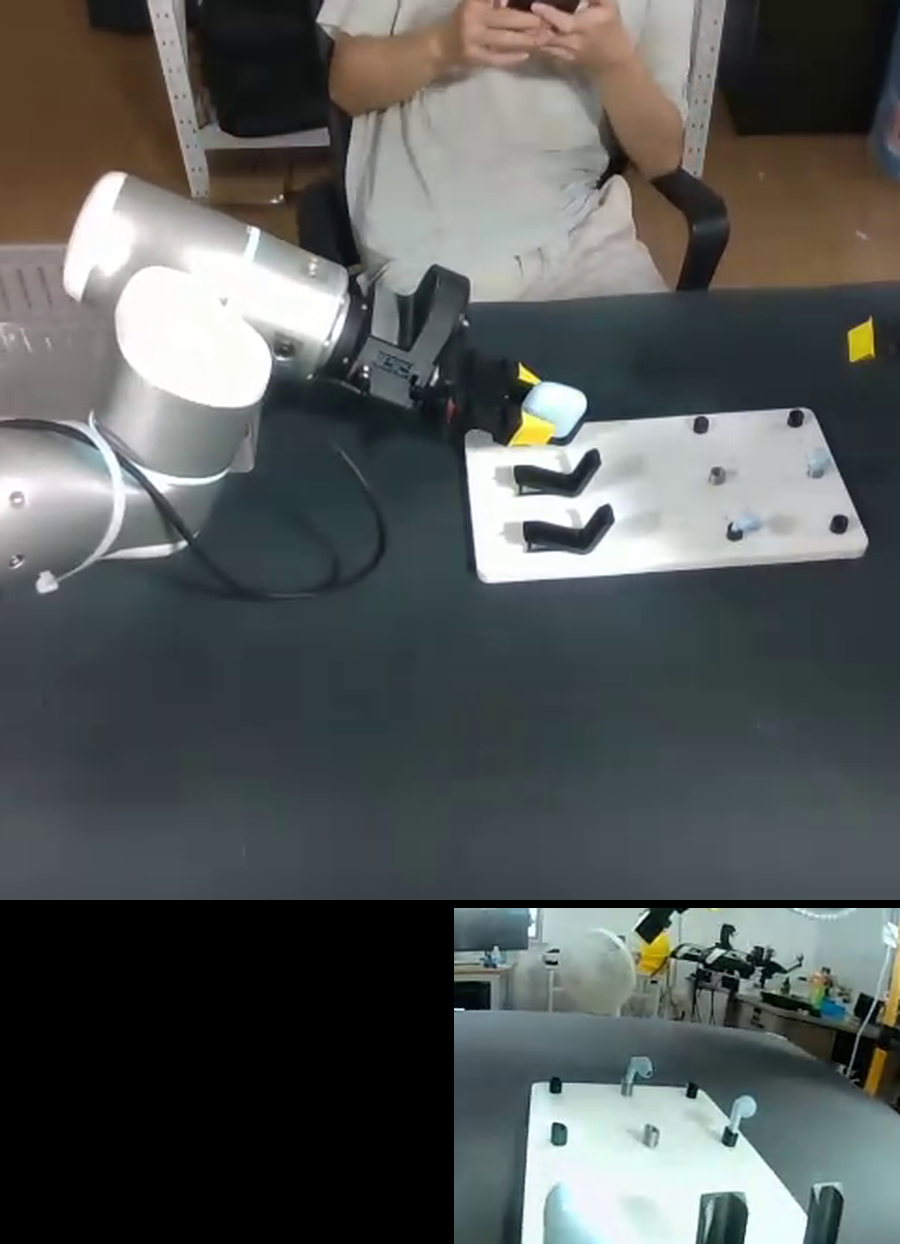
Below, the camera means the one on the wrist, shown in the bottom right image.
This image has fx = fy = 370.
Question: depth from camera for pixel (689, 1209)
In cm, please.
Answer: 18.1 cm.

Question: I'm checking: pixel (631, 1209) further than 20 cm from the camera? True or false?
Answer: False.

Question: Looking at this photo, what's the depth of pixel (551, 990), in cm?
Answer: 217.4 cm.

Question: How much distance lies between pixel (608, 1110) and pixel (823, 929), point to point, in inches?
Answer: 128.8 in.

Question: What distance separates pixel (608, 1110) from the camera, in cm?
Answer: 27.3 cm.

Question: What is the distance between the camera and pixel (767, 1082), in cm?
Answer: 44.4 cm.

